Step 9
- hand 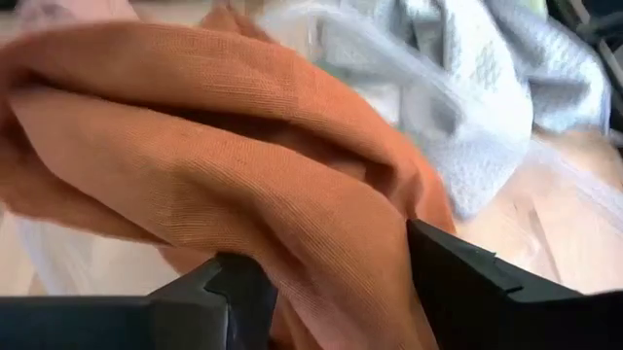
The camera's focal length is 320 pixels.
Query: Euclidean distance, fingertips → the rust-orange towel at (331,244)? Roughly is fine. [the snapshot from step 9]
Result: approximately 3 centimetres
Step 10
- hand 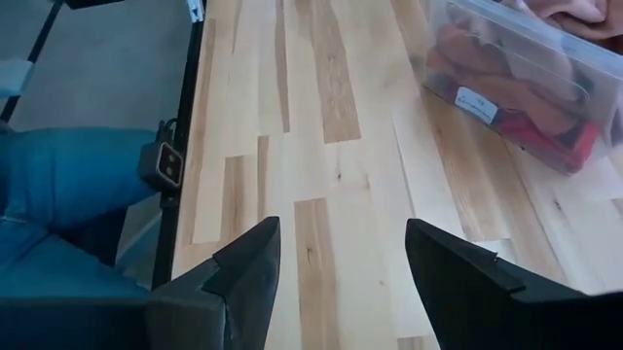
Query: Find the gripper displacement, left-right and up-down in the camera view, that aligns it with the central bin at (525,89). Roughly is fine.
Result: right by 20 centimetres, up by 3 centimetres
